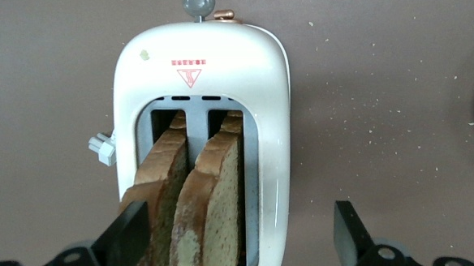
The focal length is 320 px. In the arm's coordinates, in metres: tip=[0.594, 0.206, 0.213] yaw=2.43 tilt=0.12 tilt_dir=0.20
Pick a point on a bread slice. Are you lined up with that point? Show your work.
Bread slice: at (204, 251)
Spot straight below the gripper: (254, 160)
Offset right in the image ≈ -0.020 m
Offset up in the image ≈ -0.021 m
Image right, in the arm's axes = (cos(yaw), sin(yaw)) = (cos(2.43), sin(2.43)) = (-0.757, 0.653)
Image up, in the arm's axes = (-sin(yaw), cos(yaw)) = (-0.653, -0.757)
Move = offset right × image right + offset up × image up = -0.020 × (-0.757, 0.653) + (-0.021) × (-0.653, -0.757) = (0.029, 0.003) m
New position = tip + move = (0.594, 0.206) + (0.029, 0.003) = (0.623, 0.209) m
Length of the move = √(0.029² + 0.003²) = 0.029 m
Lined up (within 0.02 m)? 0.029 ≥ 0.02, so no
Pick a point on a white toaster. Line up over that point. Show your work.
White toaster: at (203, 68)
Spot straight below the gripper: (254, 160)
Offset right in the image ≈ -0.033 m
Offset up in the image ≈ 0.067 m
Image right, in the arm's axes = (cos(yaw), sin(yaw)) = (cos(2.43), sin(2.43)) = (-0.757, 0.653)
Image up, in the arm's axes = (-sin(yaw), cos(yaw)) = (-0.653, -0.757)
Move = offset right × image right + offset up × image up = -0.033 × (-0.757, 0.653) + 0.067 × (-0.653, -0.757) = (-0.019, -0.072) m
New position = tip + move = (0.594, 0.206) + (-0.019, -0.072) = (0.575, 0.134) m
Length of the move = √((-0.019)² + (-0.072)²) = 0.074 m
Lined up to begin with (within 0.02 m)? 0.074 ≥ 0.02, so no
